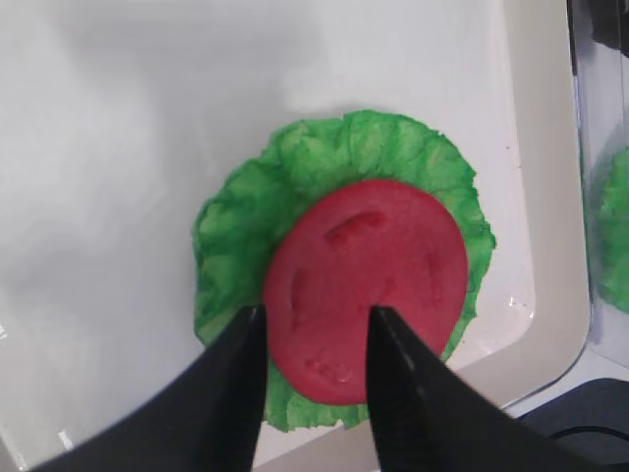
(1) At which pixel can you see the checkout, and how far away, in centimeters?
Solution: Can't see any checkout.
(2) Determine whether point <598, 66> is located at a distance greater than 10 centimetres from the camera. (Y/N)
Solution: Y.
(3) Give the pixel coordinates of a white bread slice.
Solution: Not found.
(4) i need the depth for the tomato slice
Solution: About 16.4 centimetres.
